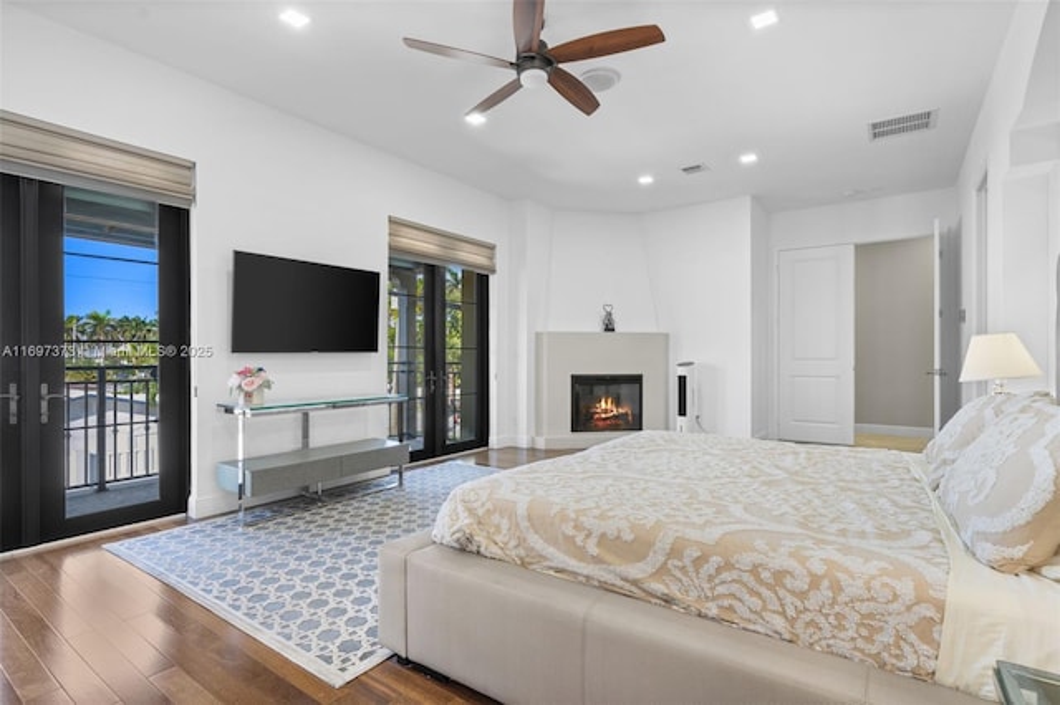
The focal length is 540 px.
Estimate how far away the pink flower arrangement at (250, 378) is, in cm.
359.0
